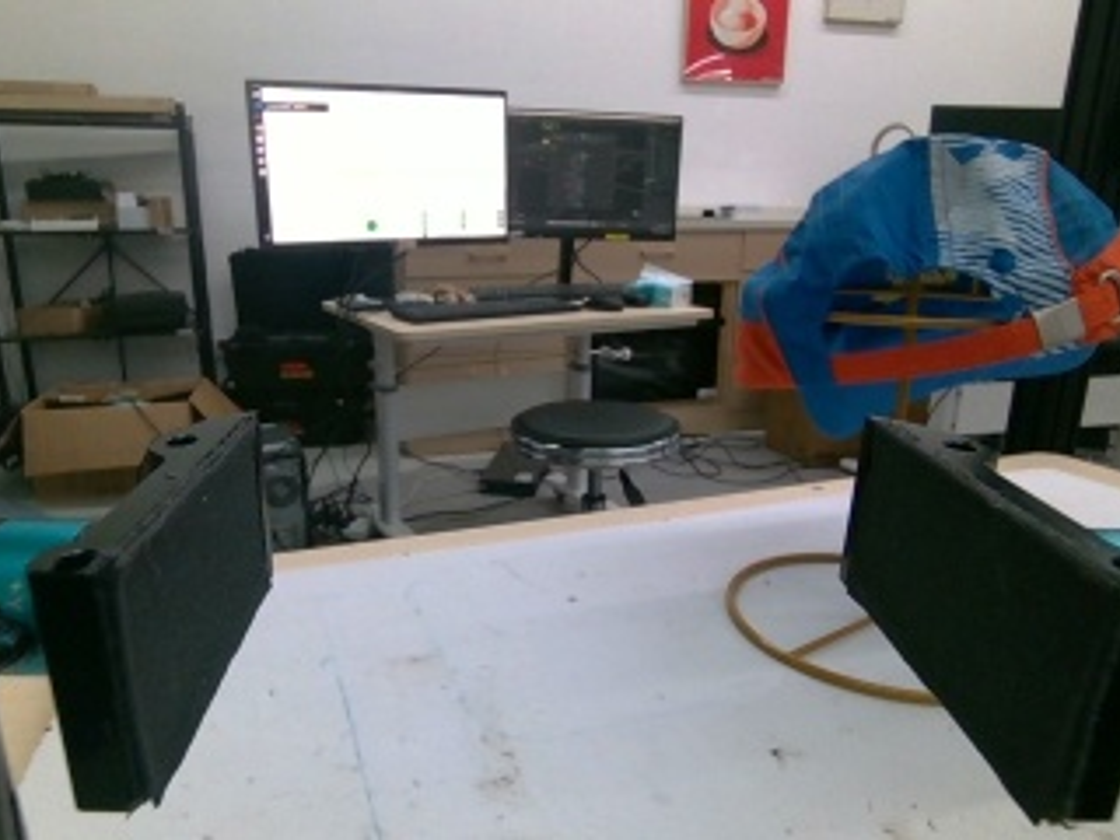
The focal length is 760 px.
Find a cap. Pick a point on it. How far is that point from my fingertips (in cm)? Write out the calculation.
Where the fingertips would meet: at (548, 469), depth: about 11.4 cm
Cap: at (929, 264), depth: about 32.6 cm
Ahead = object depth - fingertip depth = 32.6 - 11.4 = 21.2 cm
Right of the fingertips: about 18.2 cm
Down from the fingertips: about -7.4 cm
Distance = sqrt(ahead^2 + right^2 + down^2) = sqrt(21.2^2 + 18.2^2 + (-7.4)^2) = 28.9 cm
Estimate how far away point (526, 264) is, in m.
2.691
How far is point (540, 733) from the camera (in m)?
0.333
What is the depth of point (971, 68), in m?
3.511
